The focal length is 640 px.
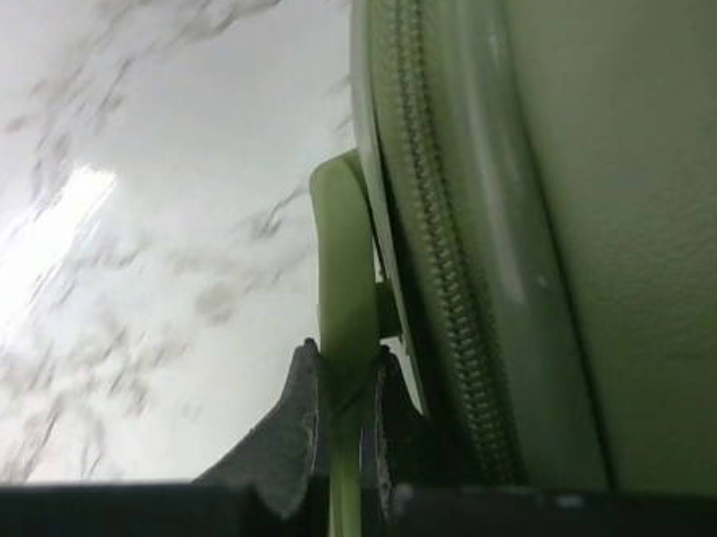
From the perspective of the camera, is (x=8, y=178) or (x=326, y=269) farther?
(x=8, y=178)

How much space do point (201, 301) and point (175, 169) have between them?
0.044 m

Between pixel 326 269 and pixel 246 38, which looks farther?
pixel 246 38

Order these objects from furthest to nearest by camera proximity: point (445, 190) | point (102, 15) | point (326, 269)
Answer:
point (102, 15) → point (326, 269) → point (445, 190)

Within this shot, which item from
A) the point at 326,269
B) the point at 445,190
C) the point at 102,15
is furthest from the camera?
the point at 102,15

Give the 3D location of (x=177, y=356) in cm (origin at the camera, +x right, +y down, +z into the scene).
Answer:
(-6.1, 3.0, 21.2)

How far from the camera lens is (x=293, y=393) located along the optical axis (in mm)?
115

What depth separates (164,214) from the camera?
20.6 centimetres

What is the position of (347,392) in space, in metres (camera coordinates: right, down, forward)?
(-0.002, 0.025, 0.129)

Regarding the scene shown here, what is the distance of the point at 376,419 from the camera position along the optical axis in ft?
0.331

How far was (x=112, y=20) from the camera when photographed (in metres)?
0.198

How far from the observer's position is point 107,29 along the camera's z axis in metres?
0.198

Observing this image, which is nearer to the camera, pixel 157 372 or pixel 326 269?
pixel 326 269

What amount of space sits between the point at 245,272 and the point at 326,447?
0.127m

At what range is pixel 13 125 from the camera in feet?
0.649

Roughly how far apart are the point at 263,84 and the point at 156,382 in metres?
0.105

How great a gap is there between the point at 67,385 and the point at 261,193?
0.091 meters

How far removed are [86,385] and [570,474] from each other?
6.69 inches

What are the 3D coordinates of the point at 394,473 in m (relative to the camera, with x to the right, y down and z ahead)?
(0.004, 0.026, 0.079)

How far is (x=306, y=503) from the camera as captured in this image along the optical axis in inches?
2.61

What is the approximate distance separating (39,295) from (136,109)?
6.8 cm

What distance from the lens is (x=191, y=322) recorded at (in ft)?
0.692

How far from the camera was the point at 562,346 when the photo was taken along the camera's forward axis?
0.298ft
